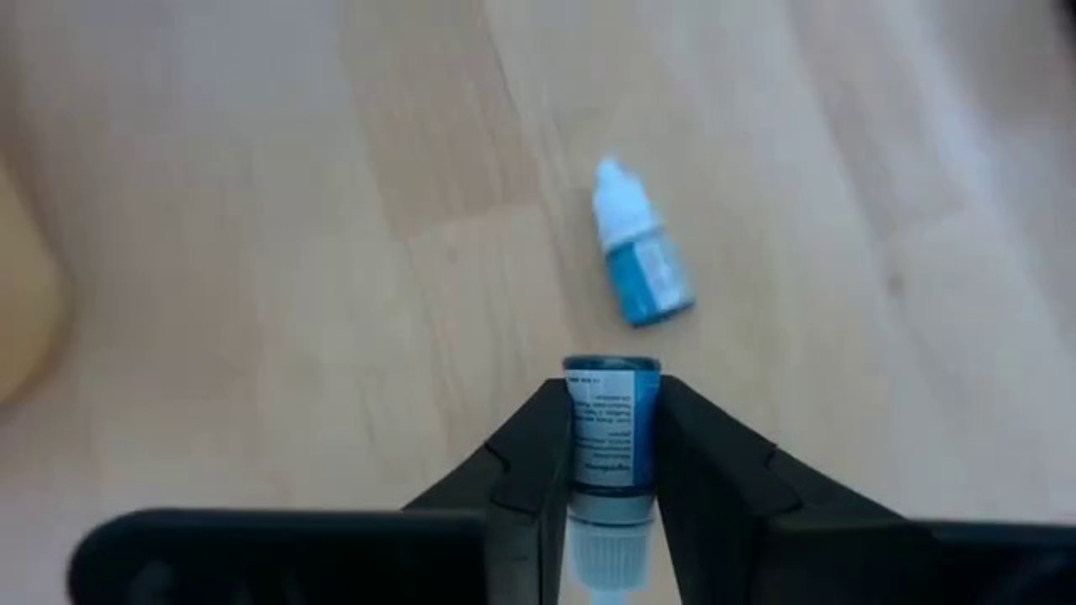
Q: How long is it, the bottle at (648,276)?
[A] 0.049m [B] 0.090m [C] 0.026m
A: [A] 0.049m
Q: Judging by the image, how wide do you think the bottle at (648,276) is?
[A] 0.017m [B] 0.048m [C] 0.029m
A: [A] 0.017m
